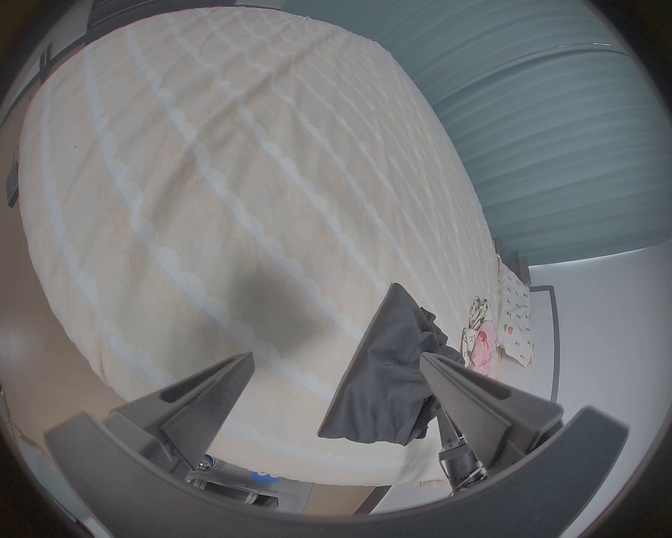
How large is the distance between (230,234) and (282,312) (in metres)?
0.085

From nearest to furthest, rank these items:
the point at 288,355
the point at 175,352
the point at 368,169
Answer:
the point at 175,352, the point at 288,355, the point at 368,169

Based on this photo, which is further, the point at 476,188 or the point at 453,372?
the point at 476,188

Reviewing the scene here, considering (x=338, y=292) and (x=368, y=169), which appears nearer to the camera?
(x=338, y=292)

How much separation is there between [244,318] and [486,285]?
994mm

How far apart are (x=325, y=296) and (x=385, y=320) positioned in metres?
0.092

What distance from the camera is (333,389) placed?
18.5cm

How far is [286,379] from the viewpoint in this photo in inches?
6.15

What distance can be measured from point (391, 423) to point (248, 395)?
21.7 cm

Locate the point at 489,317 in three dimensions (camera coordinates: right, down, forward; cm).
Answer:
(52.5, 16.3, 49.2)

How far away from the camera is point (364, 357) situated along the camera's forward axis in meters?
0.204

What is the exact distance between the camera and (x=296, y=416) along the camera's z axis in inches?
6.09

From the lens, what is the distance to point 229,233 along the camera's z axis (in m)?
0.144

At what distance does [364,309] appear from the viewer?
22.8 cm

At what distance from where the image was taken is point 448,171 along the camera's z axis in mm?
576

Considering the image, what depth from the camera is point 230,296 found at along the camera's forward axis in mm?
139

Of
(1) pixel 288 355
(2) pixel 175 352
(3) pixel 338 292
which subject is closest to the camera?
(2) pixel 175 352

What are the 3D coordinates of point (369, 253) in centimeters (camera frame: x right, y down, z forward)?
(4.6, -2.1, 24.5)

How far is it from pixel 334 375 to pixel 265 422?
88mm

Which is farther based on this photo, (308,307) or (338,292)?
(338,292)

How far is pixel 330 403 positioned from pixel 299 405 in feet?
0.129

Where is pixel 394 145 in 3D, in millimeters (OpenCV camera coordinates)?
(131, -269, 340)

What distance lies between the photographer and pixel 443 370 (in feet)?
0.222
